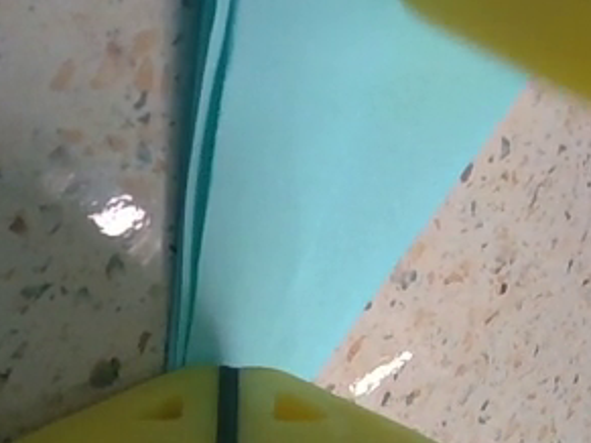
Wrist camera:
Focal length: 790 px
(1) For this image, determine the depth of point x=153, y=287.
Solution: 8.6 cm
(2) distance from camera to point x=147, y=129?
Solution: 7.9 cm
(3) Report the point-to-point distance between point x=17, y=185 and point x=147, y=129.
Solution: 1.5 cm
